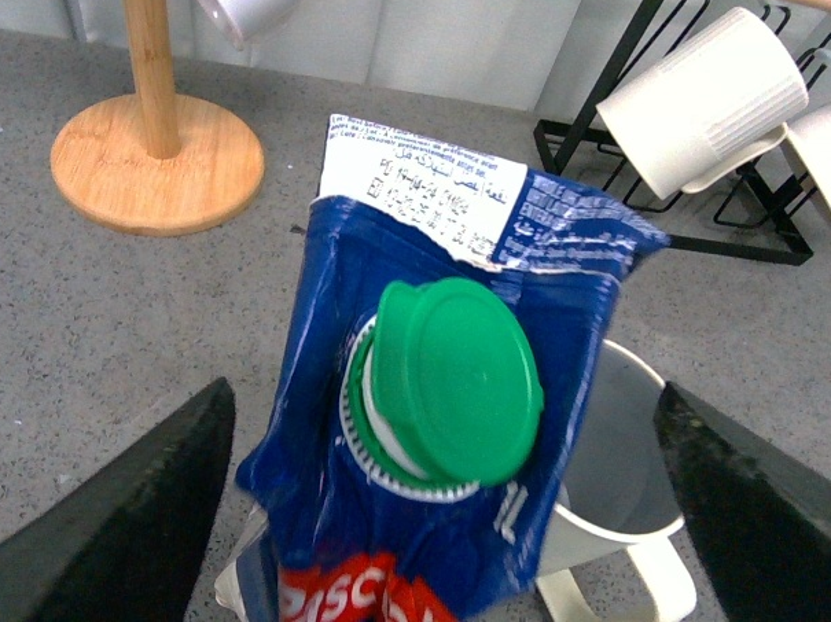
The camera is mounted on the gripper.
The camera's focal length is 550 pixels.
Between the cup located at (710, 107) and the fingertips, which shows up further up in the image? the cup located at (710, 107)
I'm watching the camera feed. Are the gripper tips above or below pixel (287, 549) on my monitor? above
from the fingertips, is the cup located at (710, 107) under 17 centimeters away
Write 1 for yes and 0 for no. 0
